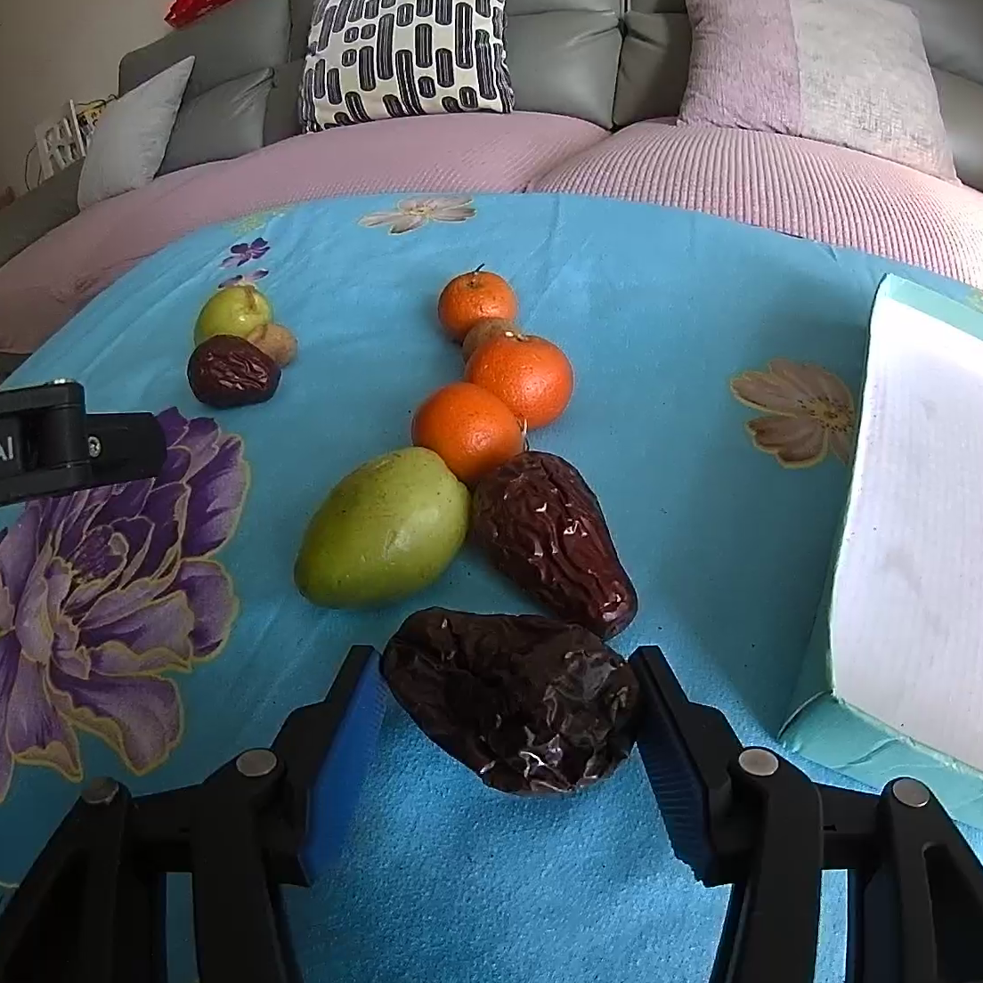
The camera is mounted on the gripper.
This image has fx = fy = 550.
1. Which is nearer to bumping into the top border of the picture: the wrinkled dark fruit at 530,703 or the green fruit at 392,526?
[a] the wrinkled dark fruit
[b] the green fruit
[b]
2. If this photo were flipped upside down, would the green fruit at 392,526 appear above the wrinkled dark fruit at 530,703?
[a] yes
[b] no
[b]
